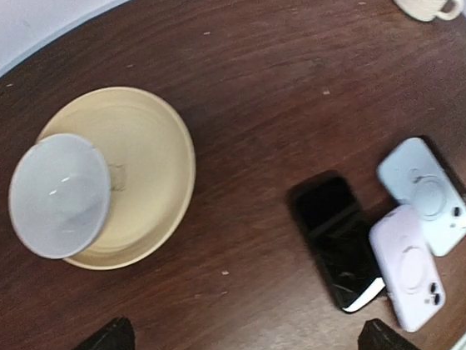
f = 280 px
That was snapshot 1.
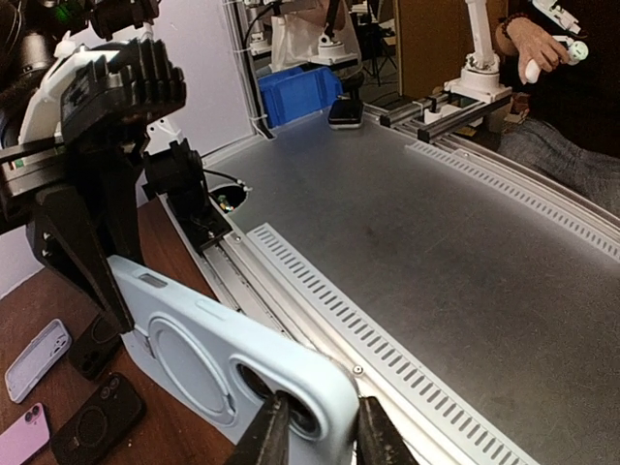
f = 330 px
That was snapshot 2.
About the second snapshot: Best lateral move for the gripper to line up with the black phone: left.
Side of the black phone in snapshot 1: right.
